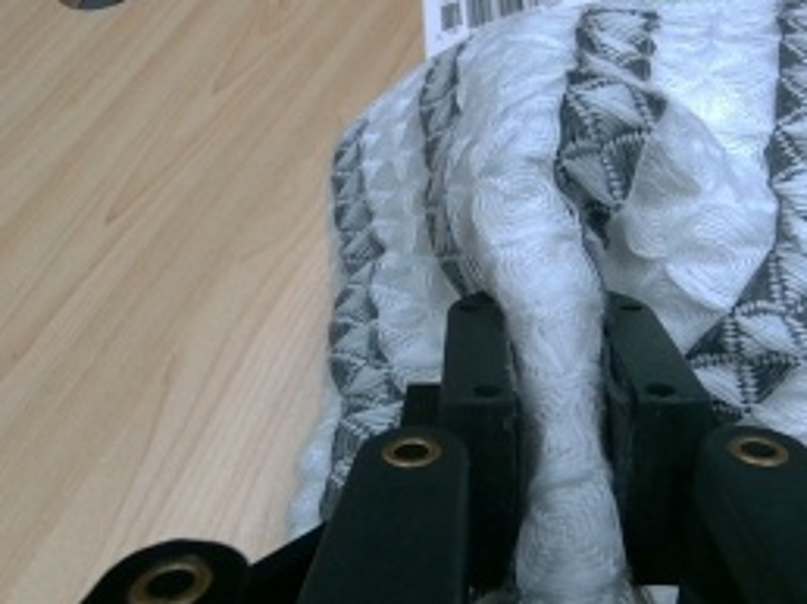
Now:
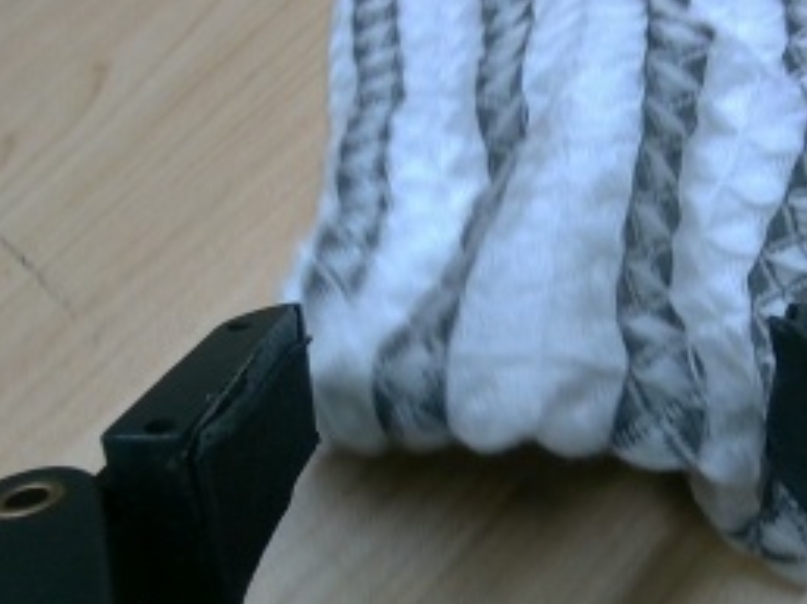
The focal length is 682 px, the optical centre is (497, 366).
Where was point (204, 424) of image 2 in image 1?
on the gripper
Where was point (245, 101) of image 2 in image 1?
out of view
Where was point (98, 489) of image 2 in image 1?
on the gripper
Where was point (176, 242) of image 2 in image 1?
out of view
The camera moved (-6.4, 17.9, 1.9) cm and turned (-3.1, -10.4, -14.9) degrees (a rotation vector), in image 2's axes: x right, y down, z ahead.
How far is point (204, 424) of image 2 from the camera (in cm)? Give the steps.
Same point in image 1: it moves with the camera, so can't triangulate
Depth by eye: about 7.2 cm
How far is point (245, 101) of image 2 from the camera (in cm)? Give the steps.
Same point in image 1: out of view, so can't triangulate
Depth by eye: about 18.7 cm
